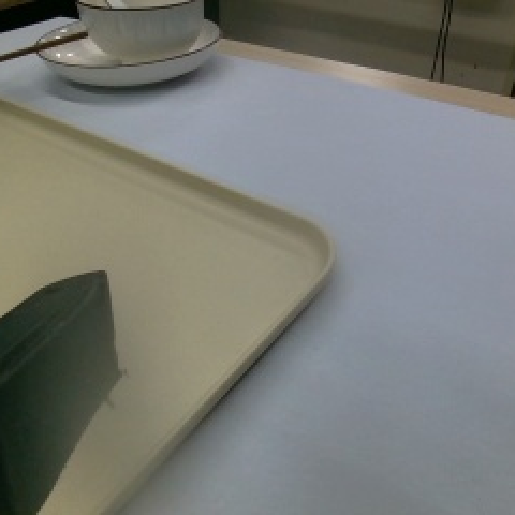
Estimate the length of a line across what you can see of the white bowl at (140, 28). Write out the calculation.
Physical span: about 9.4 cm
Opposite edges: (89, 30), (198, 30)
Apparent span = 198 - 89 = 109 px
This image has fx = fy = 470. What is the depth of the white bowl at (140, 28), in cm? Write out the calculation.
Depth = focal length * physical span / apparent span = 470 * 9.4 / 109 = 40.5 cm
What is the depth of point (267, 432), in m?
0.178
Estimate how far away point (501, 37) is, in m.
1.314
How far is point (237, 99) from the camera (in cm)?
41.2
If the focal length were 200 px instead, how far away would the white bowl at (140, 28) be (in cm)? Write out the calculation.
Depth = focal length * physical span / apparent span = 200 * 9.4 / 109 = 17.2 cm
